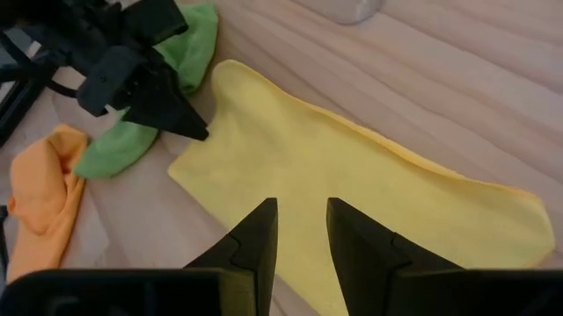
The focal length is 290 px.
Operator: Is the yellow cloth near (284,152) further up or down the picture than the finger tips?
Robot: up
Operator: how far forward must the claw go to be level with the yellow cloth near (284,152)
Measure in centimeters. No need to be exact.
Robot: 17cm
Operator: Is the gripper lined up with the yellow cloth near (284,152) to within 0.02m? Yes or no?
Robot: no
